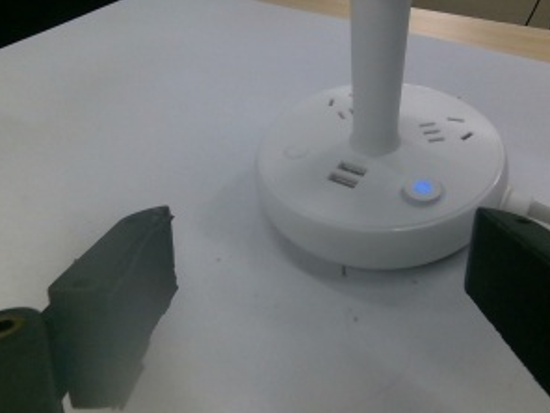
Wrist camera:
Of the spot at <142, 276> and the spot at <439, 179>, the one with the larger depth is the spot at <439, 179>.
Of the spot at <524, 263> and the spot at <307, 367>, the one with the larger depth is the spot at <307, 367>.
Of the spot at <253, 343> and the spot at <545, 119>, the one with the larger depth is the spot at <545, 119>.
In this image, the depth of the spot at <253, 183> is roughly 23 cm.
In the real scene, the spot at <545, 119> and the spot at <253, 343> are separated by 21 cm, point to point.
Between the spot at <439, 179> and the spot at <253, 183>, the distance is 10 cm.
